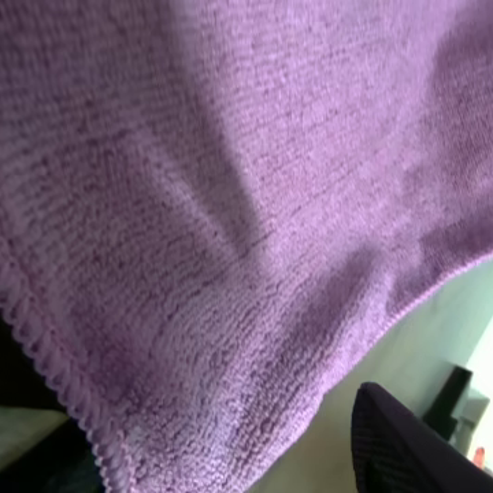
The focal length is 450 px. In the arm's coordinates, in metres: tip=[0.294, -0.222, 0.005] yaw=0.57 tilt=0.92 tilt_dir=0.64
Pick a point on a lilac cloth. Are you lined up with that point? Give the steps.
Lilac cloth: pixel (215, 171)
Spot straight below the gripper: (222, 397)
Error right in the picture ≈ 0.011 m
Error up in the picture ≈ 0.047 m
Picture right, in the arm's axes = (cos(yaw), sin(yaw)) = (cos(0.57), sin(0.57)) = (0.842, 0.540)
Picture up, in the arm's axes = (-sin(yaw), cos(yaw)) = (-0.540, 0.842)
Move = error right * picture right + error up * picture up = 0.011 * (0.842, 0.540) + 0.047 * (-0.540, 0.842) = (-0.016, 0.046) m
New position = tip + move = (0.294, -0.222) + (-0.016, 0.046) = (0.278, -0.176) m
Distance to move = sqrt((-0.016)^2 + 0.046^2) = 0.049 m
Lined up (within 0.02 m)? 0.049 >= 0.02, so no
